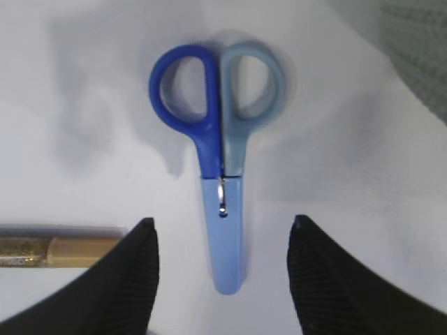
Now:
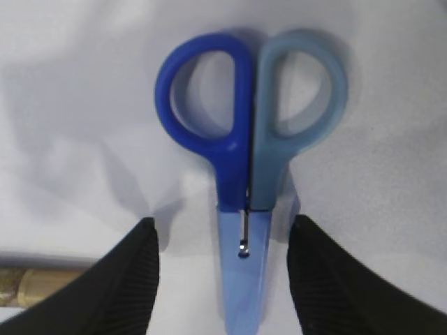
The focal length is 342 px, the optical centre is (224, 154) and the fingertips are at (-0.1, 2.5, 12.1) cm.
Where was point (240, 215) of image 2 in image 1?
[218, 182]
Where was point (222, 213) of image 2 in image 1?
[204, 180]
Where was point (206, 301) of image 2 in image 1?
[196, 261]
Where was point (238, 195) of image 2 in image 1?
[215, 165]
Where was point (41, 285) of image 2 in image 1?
[67, 248]
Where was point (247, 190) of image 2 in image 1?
[221, 161]
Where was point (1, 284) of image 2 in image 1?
[31, 247]
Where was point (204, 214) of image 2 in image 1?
[190, 183]
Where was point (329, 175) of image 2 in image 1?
[282, 148]
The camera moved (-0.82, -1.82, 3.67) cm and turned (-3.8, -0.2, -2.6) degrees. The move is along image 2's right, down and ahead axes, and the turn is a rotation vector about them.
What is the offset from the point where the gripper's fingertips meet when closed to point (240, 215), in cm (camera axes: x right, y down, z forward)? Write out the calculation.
Same point in image 1: (218, 182)
Lens distortion: small
Corrected for the turn = (218, 182) rotated by (3.8, 0.2, 2.6) degrees = (218, 159)
Shift in y = 159 - 215 = -56 px
Pixels from centre = 159 - 154 = 5 px
Depth = (focal length × move down - pixels from centre × move ahead) / shift = (342 × (-1.82) - 5 × 3.67) / (-56) = (-622.44 - 18.35) / (-56) = -640.79 / (-56) = 11.4 cm
Right of the camera = (x - centre x) × depth / focal length = (240 - 224) × 11.4 / 342 = 0.5 cm
Down from the camera = (y - centre y) × depth / focal length = (215 - 154) × 11.4 / 342 = 2.0 cm
Offset = (right, down, depth) - fingertips = (0.5, 2.0, 11.4) - (-0.1, 2.5, 12.1) = (0.6, -0.5, -0.7) cm
Between the fingers? yes
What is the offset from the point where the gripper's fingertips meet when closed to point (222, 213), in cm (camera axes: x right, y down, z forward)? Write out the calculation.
Same point in image 1: (204, 180)
Lens distortion: small
Corrected for the turn = (204, 180) rotated by (3.8, 0.2, 2.6) degrees = (205, 156)
Shift in y = 156 - 213 = -57 px
Pixels from centre = 156 - 154 = 2 px
Depth = (focal length × move down - pixels from centre × move ahead) / shift = (342 × (-1.82) - 2 × 3.67) / (-57) = (-622.44 - 7.34) / (-57) = -629.78 / (-57) = 11.0 cm
Right of the camera = (x - centre x) × depth / focal length = (222 - 224) × 11.0 / 342 = -0.1 cm
Down from the camera = (y - centre y) × depth / focal length = (213 - 154) × 11.0 / 342 = 1.9 cm
Offset = (right, down, depth) - fingertips = (-0.1, 1.9, 11.0) - (-0.1, 2.5, 12.1) = (0.0, -0.6, -1.1) cm
Between the fingers? maybe
